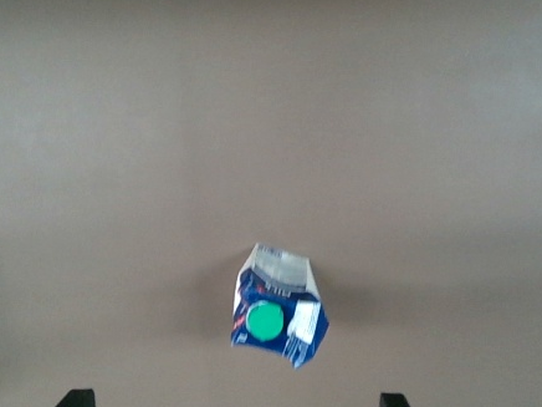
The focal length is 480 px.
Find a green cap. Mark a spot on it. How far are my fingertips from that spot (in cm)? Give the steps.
Where the fingertips would meet: at (242, 405), depth ≈ 16.4 cm
Green cap: at (264, 318), depth ≈ 43.2 cm
Forward = object depth - fingertip depth = 43.2 - 16.4 = 26.8 cm
Right of the fingertips ≈ 0.2 cm
Down from the fingertips ≈ 1.9 cm
Distance = sqrt(forward^2 + right^2 + down^2) = sqrt(26.8^2 + 0.2^2 + 1.9^2) = 26.9 cm
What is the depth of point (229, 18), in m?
0.577
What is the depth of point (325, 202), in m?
0.607
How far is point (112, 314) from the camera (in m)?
0.623
